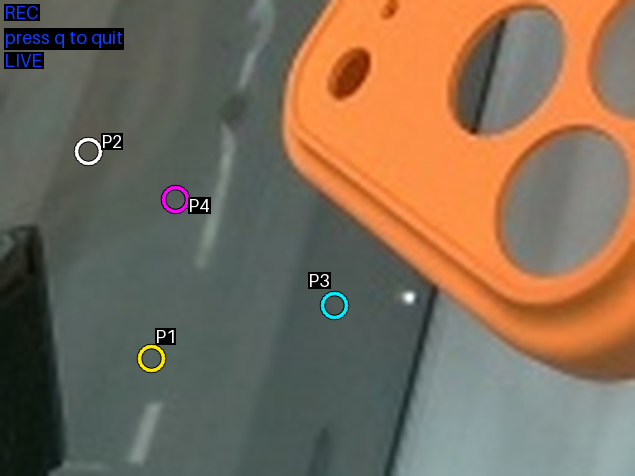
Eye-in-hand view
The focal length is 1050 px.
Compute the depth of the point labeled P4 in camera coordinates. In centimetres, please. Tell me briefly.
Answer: Close to 27.8 centimetres.
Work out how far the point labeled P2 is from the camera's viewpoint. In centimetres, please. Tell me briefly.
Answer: I'd estimate 31.9 centimetres.
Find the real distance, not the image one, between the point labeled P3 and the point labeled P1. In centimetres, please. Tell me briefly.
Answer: Around 6.1 centimetres, point to point.
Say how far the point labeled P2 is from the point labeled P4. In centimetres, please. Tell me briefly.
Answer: Roughly 5.3 centimetres.
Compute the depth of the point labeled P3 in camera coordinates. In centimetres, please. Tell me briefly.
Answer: The depth is 22.2 centimetres.
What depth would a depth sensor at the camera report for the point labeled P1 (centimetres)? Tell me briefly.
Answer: 26.2 centimetres.
